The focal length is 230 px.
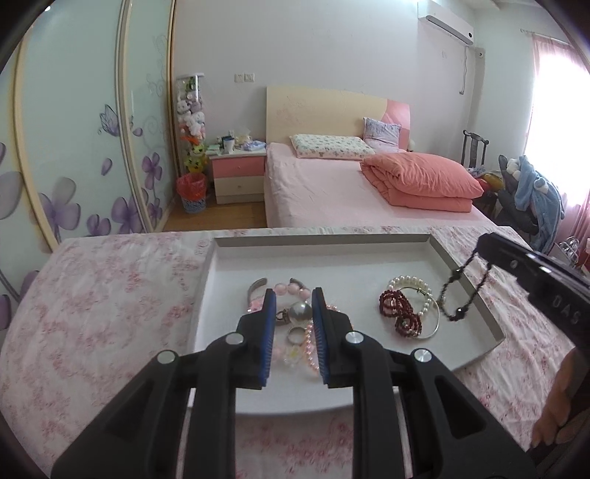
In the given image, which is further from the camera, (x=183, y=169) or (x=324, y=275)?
(x=183, y=169)

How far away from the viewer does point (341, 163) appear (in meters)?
1.62

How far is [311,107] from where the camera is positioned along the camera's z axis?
5.893 feet

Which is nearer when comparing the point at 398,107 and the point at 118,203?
the point at 118,203

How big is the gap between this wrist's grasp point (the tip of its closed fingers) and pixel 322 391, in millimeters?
105

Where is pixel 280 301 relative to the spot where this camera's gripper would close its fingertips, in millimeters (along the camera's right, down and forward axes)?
(-14, 31, 110)

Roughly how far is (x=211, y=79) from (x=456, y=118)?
2858 millimetres

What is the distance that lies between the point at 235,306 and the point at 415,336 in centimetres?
19.9

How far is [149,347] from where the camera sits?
0.586 ft

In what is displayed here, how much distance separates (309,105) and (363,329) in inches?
80.51

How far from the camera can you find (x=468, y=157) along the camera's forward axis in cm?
190.0

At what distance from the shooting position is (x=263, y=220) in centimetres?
173.5

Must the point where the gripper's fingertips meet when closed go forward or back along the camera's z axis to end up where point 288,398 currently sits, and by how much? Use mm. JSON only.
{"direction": "forward", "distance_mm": 27}

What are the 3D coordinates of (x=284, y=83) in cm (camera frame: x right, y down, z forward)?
(-8.4, -141.3, 168.4)

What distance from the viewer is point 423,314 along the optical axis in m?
0.22

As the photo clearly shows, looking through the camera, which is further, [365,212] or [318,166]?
[318,166]

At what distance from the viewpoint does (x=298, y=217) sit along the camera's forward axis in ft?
3.23

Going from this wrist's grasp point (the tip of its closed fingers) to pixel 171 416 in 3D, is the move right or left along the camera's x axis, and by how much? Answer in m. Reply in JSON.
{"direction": "left", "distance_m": 0.035}

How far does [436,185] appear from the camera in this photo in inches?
40.48

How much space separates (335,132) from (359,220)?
4.422ft

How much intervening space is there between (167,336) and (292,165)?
4.774ft

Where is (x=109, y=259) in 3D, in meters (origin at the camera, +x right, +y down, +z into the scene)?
(-0.295, 0.031, 0.272)

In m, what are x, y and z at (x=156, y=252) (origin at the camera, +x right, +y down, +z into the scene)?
(-0.209, 0.018, 0.297)

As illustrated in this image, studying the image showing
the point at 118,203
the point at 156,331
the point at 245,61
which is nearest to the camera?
the point at 156,331

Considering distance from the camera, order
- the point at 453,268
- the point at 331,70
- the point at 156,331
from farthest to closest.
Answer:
the point at 331,70, the point at 453,268, the point at 156,331

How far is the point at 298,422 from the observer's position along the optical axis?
0.462ft

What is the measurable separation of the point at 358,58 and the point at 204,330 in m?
2.40
